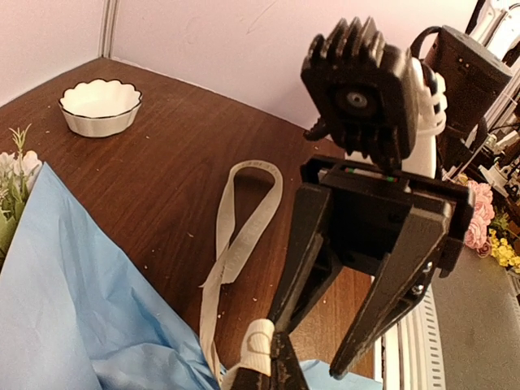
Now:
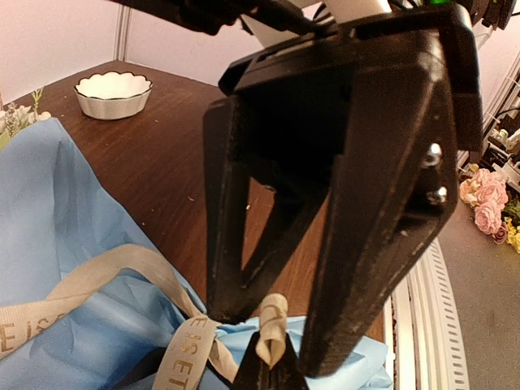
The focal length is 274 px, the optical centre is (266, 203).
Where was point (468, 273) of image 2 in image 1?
[452, 292]
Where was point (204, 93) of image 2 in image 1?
[195, 100]
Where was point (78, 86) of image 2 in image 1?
[63, 100]
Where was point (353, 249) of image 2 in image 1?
on the gripper
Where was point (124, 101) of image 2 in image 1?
[113, 119]
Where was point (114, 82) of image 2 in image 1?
[101, 91]
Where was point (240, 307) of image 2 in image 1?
moved
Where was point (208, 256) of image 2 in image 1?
moved
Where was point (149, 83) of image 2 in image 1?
[138, 94]
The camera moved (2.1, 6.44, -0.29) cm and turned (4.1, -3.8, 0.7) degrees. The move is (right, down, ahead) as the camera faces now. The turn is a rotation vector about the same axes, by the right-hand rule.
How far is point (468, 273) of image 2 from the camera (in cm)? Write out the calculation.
Same point in image 1: (452, 292)
Lens distortion: too large to triangulate
Depth ~ 35.8 cm
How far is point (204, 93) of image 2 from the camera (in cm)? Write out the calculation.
Same point in image 1: (195, 100)
Lens distortion: too large to triangulate
Depth ~ 56.1 cm
